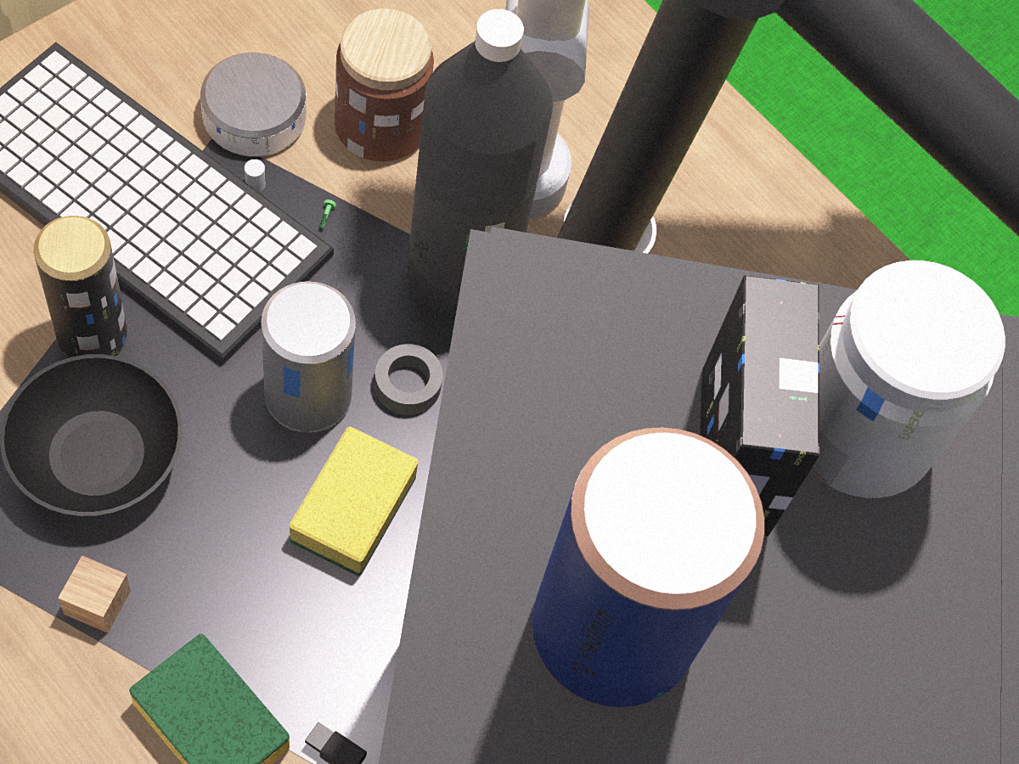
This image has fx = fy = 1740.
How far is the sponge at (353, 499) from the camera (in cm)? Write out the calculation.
Real span ≈ 9.6 cm
Opposite edges: (321, 557), (385, 443)
Span in pixels = sqrt((385 - 321)^2 + (557 - 443)^2) = 131 px
Distance from the camera = focal length * real span / span in pixels = 1740 * 9.6 / 131 = 127.5 cm
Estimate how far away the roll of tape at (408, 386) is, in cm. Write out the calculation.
Real span ≈ 5.6 cm
Opposite edges: (408, 344), (408, 414)
Span in pixels = 414 - 344 = 70 px
Distance from the camera = focal length * real span / span in pixels = 1740 * 5.6 / 70 = 139.2 cm
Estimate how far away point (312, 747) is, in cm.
120.3
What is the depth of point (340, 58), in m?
1.362
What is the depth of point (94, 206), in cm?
136.8
